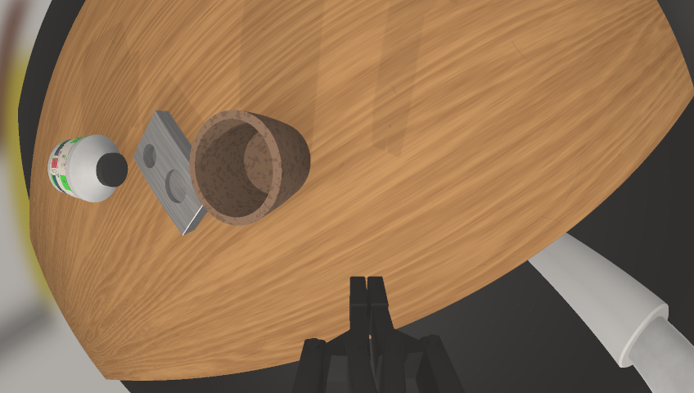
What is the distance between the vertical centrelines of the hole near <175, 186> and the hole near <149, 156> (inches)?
1.6
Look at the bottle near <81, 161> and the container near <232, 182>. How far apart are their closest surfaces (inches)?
4.8
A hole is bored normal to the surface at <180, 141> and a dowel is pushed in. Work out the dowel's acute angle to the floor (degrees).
1
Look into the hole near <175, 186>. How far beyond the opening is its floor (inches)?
0.2
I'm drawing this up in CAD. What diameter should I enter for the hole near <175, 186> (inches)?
1.0
